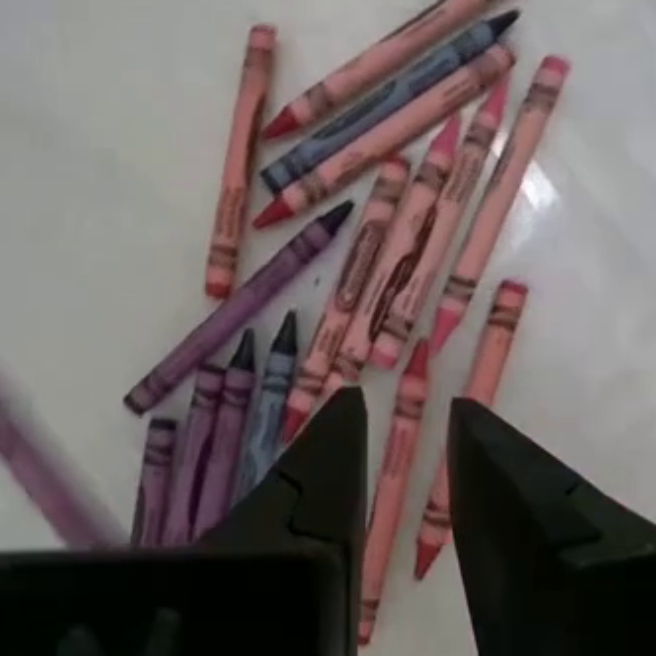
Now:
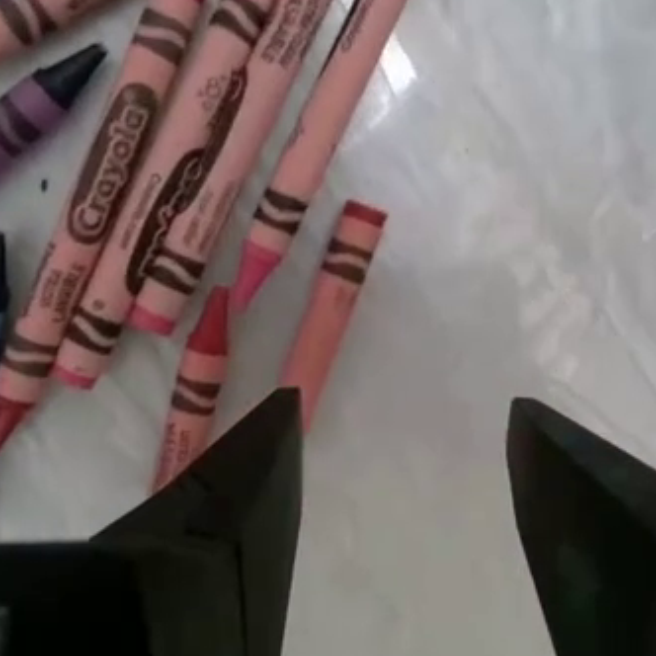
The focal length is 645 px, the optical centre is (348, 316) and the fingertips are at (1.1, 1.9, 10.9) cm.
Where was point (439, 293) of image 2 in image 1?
[570, 339]
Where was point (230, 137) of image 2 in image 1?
[427, 246]
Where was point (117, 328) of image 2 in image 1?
[362, 364]
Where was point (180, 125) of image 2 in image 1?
[398, 241]
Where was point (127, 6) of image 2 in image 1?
[366, 177]
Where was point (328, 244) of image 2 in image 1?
[491, 307]
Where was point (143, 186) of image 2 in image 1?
[377, 278]
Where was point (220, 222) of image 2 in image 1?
[423, 296]
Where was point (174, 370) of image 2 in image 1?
[395, 391]
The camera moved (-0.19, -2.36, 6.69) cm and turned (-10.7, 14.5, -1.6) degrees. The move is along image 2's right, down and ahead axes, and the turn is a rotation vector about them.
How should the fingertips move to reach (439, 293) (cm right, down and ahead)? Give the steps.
Same point in image 1: (570, 339)
Lens distortion: small
With the camera's turn undone = (570, 339) rotated by (10.7, -14.5, 1.6) degrees = (401, 223)
Parallax in y = 223 - 293 = -70 px
Pixels from centre = 223 - 316 = -93 px
Depth = (focal length * move down - pixels from centre * move ahead) / parallax = (645 * (-2.36) - (-93) * 6.69) / (-70) = (-1522.2 - (-622.17)) / (-70) = -900.03 / (-70) = 12.9 cm
Right of the camera = (x - centre x) * depth / focal length = (439 - 348) * 12.9 / 645 = 1.8 cm
Down from the camera = (y - centre y) * depth / focal length = (293 - 316) * 12.9 / 645 = -0.5 cm
Offset = (right, down, depth) - fingertips = (1.8, -0.5, 12.9) - (1.1, 1.9, 10.9) = (0.7, -2.4, 2.0) cm
Between the fingers? no
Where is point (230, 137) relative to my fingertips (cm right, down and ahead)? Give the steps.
Same point in image 1: (427, 246)
Lens distortion: small
With the camera's turn undone = (427, 246) rotated by (10.7, -14.5, 1.6) degrees = (266, 119)
Parallax in x = 266 - 230 = 36 px
Pixels from centre = 266 - 348 = -82 px
Depth = (focal length * move right - pixels from centre * move ahead) / parallax = (645 * (-0.19) - (-82) * 6.69) / 36 = (-122.55 - (-548.58)) / 36 = 426.03 / 36 = 11.8 cm
Right of the camera = (x - centre x) * depth / focal length = (230 - 348) * 11.8 / 645 = -2.2 cm
Down from the camera = (y - centre y) * depth / focal length = (137 - 316) * 11.8 / 645 = -3.3 cm
Offset = (right, down, depth) - fingertips = (-2.2, -3.3, 11.8) - (1.1, 1.9, 10.9) = (-3.3, -5.2, 0.9) cm
Between the fingers? no
